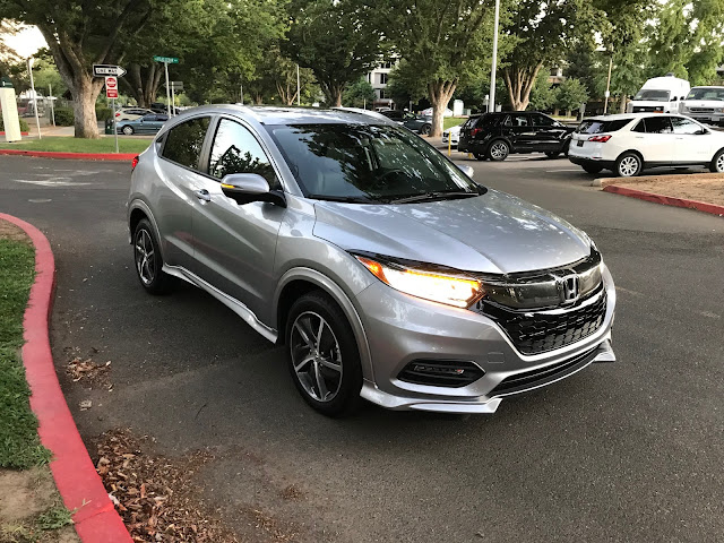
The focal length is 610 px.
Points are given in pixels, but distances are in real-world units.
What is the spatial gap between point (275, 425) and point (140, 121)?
122 ft

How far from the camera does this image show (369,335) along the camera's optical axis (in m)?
3.13

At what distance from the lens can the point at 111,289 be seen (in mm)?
6031

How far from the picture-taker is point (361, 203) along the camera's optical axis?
3760 mm

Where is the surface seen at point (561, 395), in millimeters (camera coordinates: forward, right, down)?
(3912, 1280, 794)

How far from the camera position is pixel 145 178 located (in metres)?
5.59

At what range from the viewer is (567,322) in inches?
129

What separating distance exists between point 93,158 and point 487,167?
12.6 m

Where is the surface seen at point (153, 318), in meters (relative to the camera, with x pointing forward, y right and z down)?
(5.24, -1.79, 0.40)

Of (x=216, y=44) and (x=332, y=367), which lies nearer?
(x=332, y=367)

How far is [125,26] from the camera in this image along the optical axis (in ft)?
82.4

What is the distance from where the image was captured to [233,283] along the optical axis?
14.0 feet

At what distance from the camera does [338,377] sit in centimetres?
341

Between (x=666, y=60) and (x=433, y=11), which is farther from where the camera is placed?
(x=666, y=60)

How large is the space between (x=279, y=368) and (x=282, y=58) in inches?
2191

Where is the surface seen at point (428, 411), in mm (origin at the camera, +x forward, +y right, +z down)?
(3105, 337, 711)

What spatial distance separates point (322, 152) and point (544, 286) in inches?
71.5

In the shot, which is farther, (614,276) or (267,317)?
(614,276)

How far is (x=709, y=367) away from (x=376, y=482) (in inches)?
109

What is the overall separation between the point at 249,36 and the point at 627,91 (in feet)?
167

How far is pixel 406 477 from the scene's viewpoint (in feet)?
10.1

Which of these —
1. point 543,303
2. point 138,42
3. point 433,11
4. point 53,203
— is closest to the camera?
point 543,303

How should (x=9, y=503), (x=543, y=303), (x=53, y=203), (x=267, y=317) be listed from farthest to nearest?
(x=53, y=203)
(x=267, y=317)
(x=543, y=303)
(x=9, y=503)
